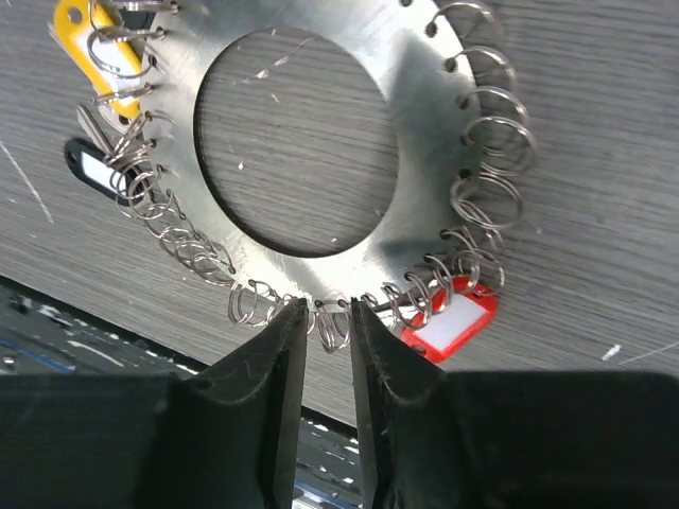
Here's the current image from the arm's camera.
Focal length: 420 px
The separation between the fingertips and the red tag @ (470, 312) measures 0.055 m.
To reach the yellow tag @ (74, 29), the hand has to go left.
Along the gripper's pointing direction, the yellow tag @ (74, 29) lies ahead of the fingertips by 0.093 m.
